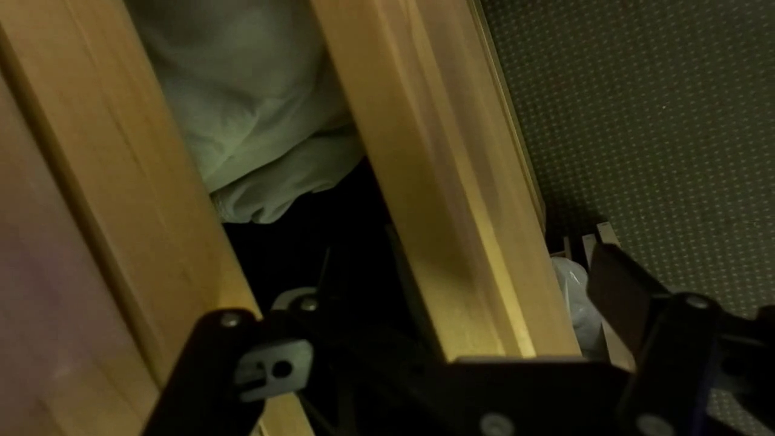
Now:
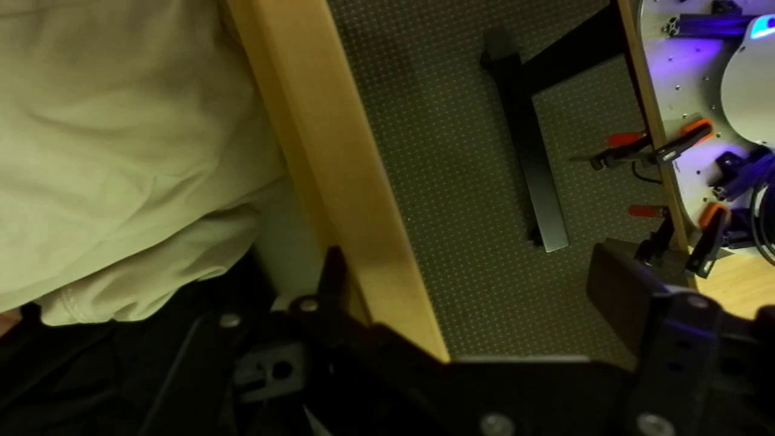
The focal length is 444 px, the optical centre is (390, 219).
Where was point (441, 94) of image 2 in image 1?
out of view
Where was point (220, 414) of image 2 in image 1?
on the gripper
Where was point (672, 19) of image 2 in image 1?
out of view
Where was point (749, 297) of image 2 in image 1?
out of view
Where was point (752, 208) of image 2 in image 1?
out of view
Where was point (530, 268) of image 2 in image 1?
out of view
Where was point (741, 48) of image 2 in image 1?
out of view
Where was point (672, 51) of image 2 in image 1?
out of view
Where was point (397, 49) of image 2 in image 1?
out of view
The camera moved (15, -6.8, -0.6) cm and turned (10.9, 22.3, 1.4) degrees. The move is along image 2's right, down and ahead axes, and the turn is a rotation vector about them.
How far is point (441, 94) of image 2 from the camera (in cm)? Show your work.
Same point in image 1: out of view, so can't triangulate
Depth ≈ 135.5 cm
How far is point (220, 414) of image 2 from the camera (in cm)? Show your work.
Same point in image 1: it moves with the camera, so can't triangulate
Depth ≈ 8.0 cm
